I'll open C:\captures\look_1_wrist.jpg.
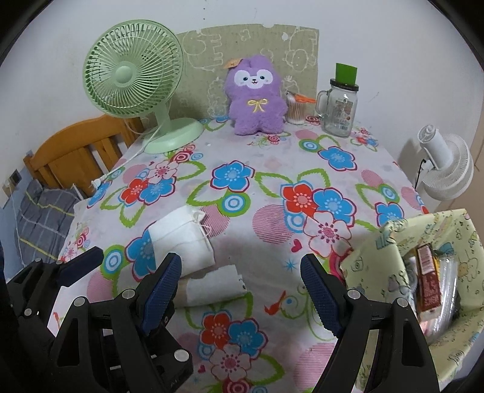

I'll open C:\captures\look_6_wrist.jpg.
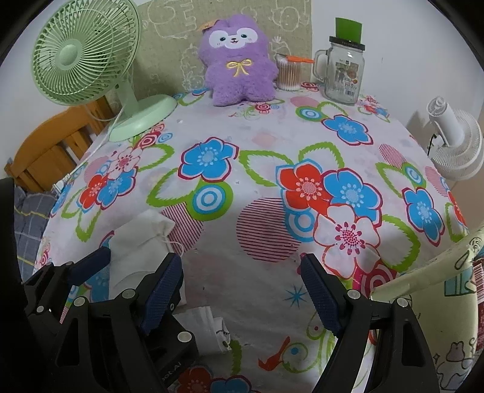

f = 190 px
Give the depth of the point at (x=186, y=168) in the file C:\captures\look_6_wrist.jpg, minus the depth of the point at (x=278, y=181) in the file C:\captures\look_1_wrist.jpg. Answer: -8.1 centimeters
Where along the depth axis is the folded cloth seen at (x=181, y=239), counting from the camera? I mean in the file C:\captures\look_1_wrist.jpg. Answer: 20.7 centimeters
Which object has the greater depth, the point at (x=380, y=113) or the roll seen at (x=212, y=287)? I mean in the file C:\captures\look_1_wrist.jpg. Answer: the point at (x=380, y=113)
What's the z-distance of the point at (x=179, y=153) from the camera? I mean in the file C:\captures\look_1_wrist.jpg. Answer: 38.7 centimeters
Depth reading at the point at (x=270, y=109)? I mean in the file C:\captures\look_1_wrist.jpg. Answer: 37.3 centimeters
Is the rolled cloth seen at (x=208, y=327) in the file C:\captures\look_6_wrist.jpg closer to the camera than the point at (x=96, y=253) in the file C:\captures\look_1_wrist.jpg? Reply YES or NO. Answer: YES
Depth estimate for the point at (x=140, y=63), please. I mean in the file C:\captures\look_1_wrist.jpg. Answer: 21.5 centimeters
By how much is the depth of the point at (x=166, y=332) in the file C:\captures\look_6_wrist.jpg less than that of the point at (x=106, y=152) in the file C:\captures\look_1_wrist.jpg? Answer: 48.4 centimeters
